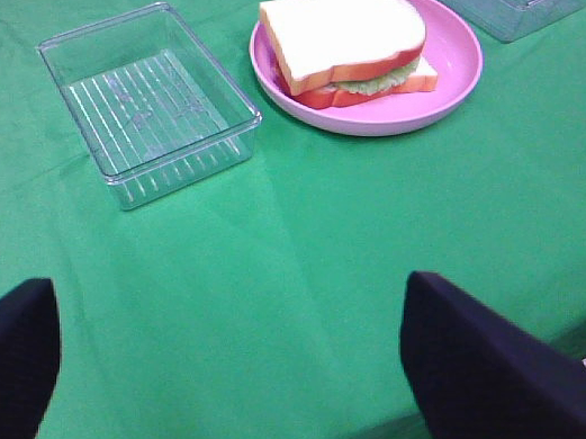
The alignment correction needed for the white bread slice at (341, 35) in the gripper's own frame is 10.5 cm right and 0.7 cm up.
